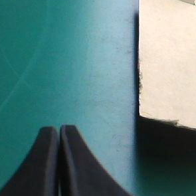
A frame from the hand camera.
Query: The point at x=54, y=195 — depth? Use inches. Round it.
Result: 3 inches.
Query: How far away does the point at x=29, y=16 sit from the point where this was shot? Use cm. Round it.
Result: 45 centimeters.
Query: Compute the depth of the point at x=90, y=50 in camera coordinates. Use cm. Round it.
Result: 42 centimeters.
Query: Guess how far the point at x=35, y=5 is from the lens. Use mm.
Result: 477 millimeters.
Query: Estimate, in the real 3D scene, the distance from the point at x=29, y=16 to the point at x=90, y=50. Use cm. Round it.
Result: 11 centimeters.
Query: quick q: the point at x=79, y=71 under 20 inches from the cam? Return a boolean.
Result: True
